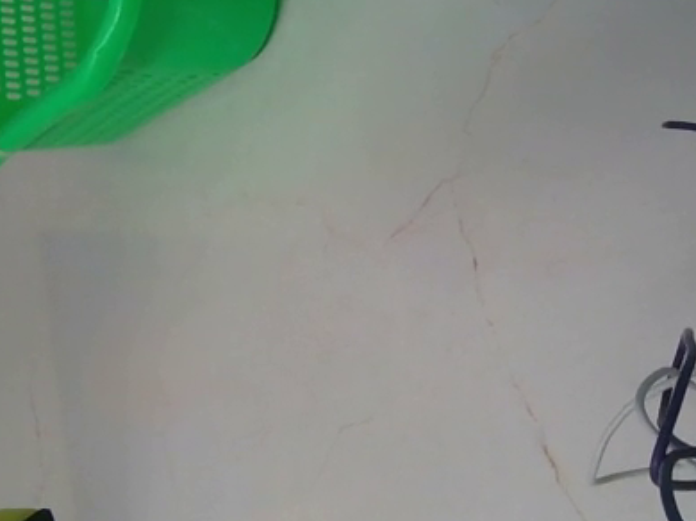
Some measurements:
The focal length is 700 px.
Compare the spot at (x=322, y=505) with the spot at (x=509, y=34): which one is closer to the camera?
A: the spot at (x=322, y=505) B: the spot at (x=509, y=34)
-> B
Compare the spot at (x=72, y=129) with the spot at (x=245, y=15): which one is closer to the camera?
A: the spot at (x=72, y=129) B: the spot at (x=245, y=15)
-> B
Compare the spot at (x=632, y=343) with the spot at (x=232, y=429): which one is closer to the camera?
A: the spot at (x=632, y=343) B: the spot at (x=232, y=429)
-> A
